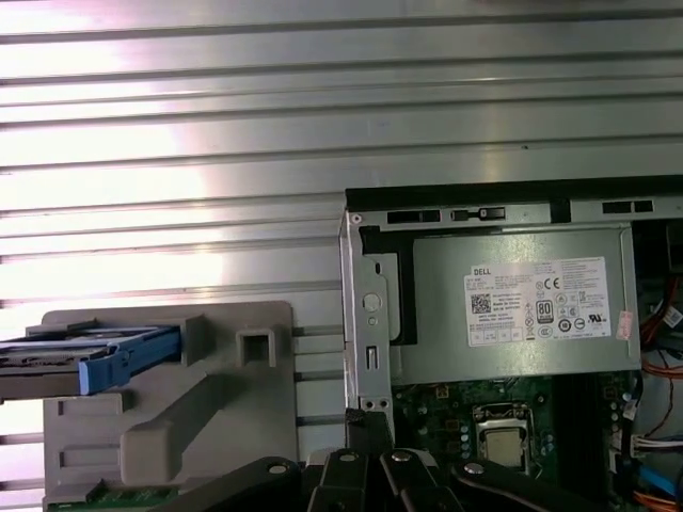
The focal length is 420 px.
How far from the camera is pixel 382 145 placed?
384mm

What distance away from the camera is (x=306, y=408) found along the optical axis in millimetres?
373

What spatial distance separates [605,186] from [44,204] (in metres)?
0.43

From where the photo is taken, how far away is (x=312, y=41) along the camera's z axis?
38.5cm

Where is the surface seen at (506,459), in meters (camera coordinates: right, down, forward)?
(0.138, 0.167, 0.352)

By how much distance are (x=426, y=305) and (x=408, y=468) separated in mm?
122

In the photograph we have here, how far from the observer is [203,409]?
1.038 ft

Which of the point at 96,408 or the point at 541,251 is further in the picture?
the point at 96,408

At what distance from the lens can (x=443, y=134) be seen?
386 millimetres

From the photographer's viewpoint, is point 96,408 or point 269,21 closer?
point 96,408

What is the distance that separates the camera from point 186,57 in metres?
0.38

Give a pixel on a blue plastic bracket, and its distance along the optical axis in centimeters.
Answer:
(124,357), 24.3 centimeters

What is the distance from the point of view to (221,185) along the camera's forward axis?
0.38 metres

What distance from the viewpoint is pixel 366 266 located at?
20.6 centimetres

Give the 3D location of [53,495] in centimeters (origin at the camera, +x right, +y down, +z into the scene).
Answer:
(-23.4, 19.0, 33.9)

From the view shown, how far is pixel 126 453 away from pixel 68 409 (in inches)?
6.82

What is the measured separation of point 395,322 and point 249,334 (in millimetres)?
160
